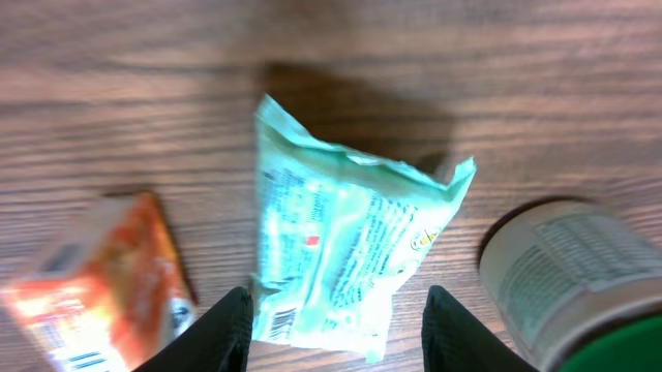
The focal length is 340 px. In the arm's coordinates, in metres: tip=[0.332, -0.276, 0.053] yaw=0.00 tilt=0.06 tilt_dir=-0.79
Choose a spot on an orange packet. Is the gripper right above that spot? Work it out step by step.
Orange packet: pixel (97, 299)
Spot straight below the gripper: (326, 239)
Error right in the picture ≈ -0.073 m
Error up in the picture ≈ -0.007 m
Picture right, in the arm's axes = (cos(yaw), sin(yaw)) = (cos(0.00), sin(0.00)) = (1.000, 0.000)
Picture up, in the arm's axes = (-sin(yaw), cos(yaw)) = (0.000, 1.000)
Move = error right × picture right + error up × picture up = -0.073 × (1.000, 0.000) + (-0.007) × (0.000, 1.000) = (-0.073, -0.007) m
Goal = tip + move = (0.332, -0.276) + (-0.073, -0.007) = (0.259, -0.283) m
Length of the move = √((-0.073)² + (-0.007)²) = 0.073 m
Lined up (within 0.02 m)? 0.073 ≥ 0.02, so no
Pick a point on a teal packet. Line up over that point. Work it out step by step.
Teal packet: pixel (357, 213)
Spot straight below the gripper: (326, 239)
Error right in the picture ≈ 0.010 m
Error up in the picture ≈ 0.012 m
Picture right, in the arm's axes = (cos(yaw), sin(yaw)) = (cos(0.00), sin(0.00)) = (1.000, 0.000)
Picture up, in the arm's axes = (-sin(yaw), cos(yaw)) = (0.000, 1.000)
Move = error right × picture right + error up × picture up = 0.010 × (1.000, 0.000) + 0.012 × (0.000, 1.000) = (0.010, 0.012) m
Goal = tip + move = (0.332, -0.276) + (0.010, 0.012) = (0.342, -0.264) m
Length of the move = √(0.010² + 0.012²) = 0.016 m
Lined up to begin with (within 0.02 m)? 0.016 < 0.02, so yes
